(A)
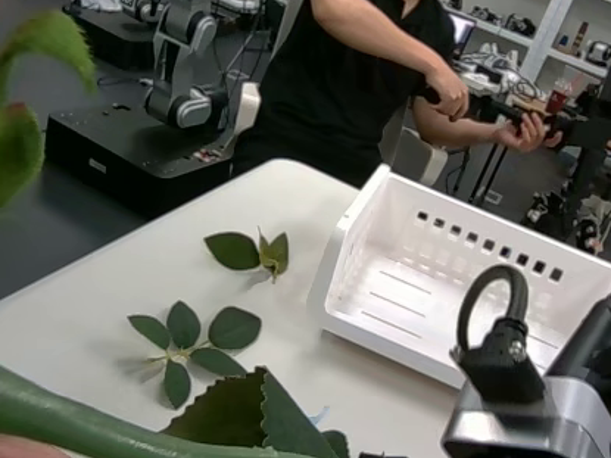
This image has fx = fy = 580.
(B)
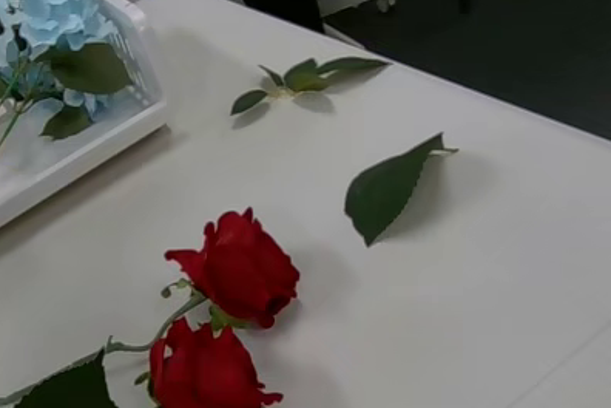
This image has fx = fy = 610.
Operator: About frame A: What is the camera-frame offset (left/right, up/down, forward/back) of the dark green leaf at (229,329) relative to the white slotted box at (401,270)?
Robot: Left: 188 mm, down: 25 mm, back: 221 mm
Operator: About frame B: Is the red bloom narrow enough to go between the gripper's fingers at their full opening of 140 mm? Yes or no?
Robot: Yes
